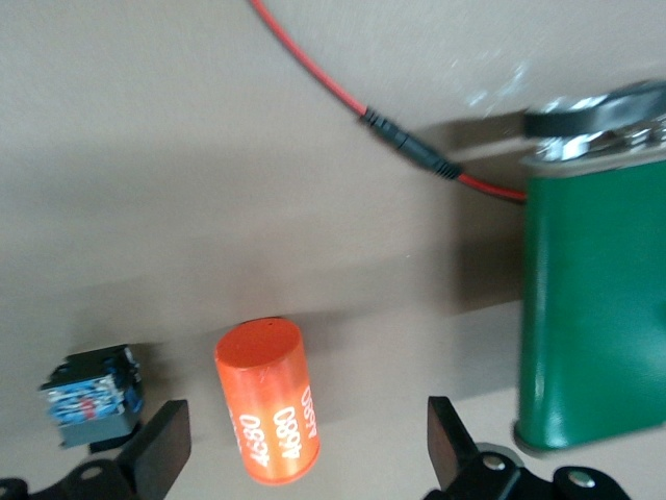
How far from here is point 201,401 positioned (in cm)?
24.8

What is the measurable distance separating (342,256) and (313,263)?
0.055ft

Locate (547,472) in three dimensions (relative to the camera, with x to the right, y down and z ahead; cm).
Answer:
(17.4, 17.9, 32.9)

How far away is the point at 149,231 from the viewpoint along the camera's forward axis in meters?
0.203

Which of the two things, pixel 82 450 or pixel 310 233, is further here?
pixel 82 450

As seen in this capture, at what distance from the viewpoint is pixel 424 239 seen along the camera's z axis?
0.756ft

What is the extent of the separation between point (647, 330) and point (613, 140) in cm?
9.6

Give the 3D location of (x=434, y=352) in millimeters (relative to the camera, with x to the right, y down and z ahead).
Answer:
(64, 64, 263)

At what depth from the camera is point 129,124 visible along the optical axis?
7.22 inches

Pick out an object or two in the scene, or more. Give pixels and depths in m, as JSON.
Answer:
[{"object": "orange cylinder", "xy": [267, 413], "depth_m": 0.206}]

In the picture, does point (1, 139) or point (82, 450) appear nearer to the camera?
point (1, 139)

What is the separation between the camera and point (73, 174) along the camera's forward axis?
18.7cm

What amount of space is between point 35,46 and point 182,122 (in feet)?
0.204

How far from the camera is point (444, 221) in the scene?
8.98 inches

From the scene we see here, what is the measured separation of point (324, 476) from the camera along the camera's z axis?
28.9 centimetres

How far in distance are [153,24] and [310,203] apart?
0.344ft

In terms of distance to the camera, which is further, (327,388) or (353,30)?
(327,388)

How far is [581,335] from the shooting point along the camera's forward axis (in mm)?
187
